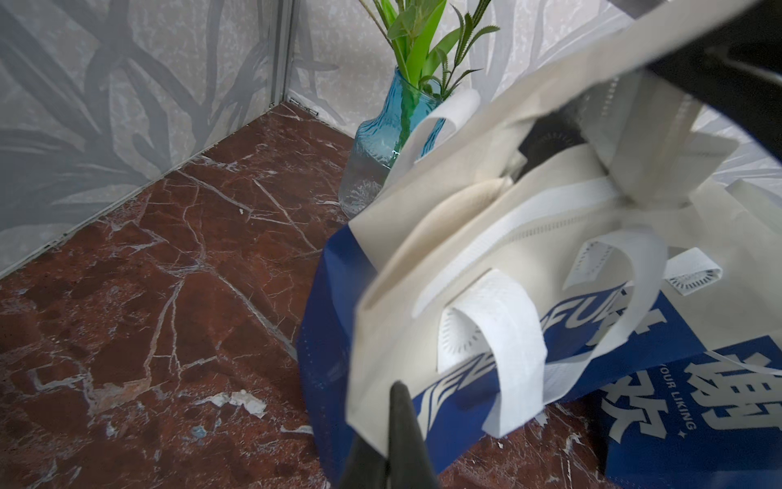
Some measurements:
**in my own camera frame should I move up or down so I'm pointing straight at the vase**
up

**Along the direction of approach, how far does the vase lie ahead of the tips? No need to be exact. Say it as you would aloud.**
twelve inches

